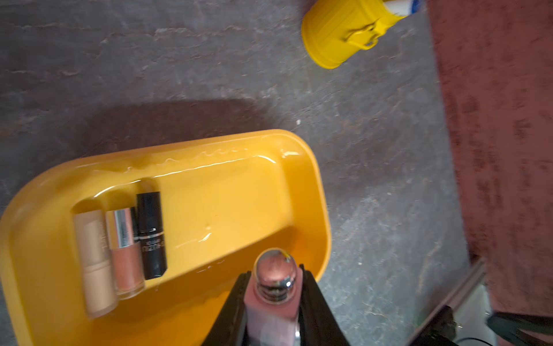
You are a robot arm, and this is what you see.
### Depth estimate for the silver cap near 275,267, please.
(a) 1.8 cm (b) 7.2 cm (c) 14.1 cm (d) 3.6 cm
(b) 7.2 cm

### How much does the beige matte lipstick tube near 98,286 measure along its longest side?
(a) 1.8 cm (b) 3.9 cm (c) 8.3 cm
(c) 8.3 cm

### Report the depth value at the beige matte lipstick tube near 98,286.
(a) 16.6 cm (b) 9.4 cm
(a) 16.6 cm

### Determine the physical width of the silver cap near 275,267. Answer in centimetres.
1.6 cm

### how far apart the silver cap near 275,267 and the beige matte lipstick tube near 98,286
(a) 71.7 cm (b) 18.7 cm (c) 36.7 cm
(b) 18.7 cm

